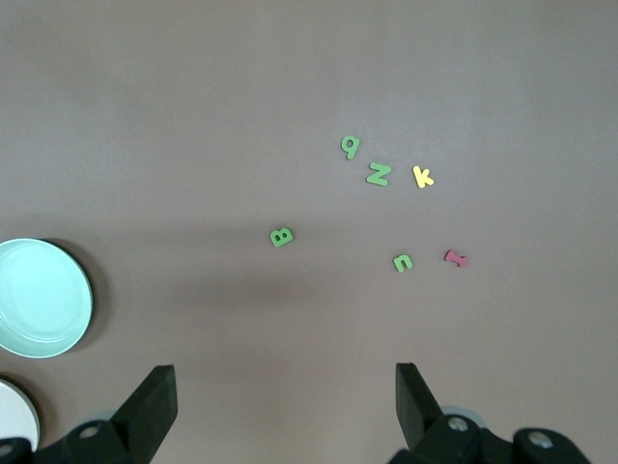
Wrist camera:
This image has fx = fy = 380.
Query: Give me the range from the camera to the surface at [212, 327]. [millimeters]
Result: 614
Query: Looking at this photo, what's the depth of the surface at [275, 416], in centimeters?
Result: 62.9
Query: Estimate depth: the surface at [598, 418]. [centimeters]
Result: 59.7
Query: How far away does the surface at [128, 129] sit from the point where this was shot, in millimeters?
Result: 578
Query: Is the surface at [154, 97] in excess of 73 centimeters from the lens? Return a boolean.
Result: False
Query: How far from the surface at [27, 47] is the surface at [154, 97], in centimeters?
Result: 21.0
